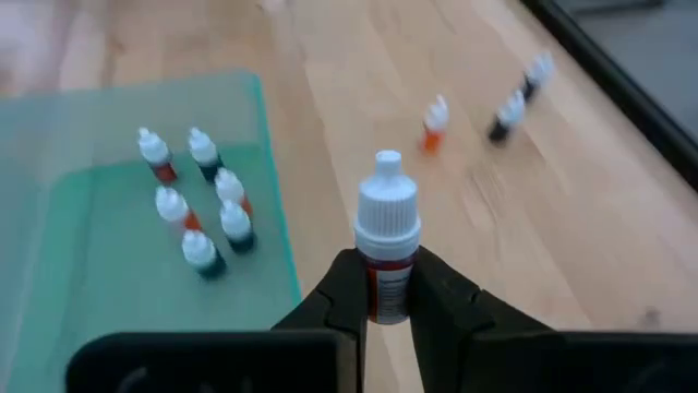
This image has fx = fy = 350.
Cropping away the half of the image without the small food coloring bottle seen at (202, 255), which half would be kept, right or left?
Left
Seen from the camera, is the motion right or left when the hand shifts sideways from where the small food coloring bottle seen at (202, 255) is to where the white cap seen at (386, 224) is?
Right
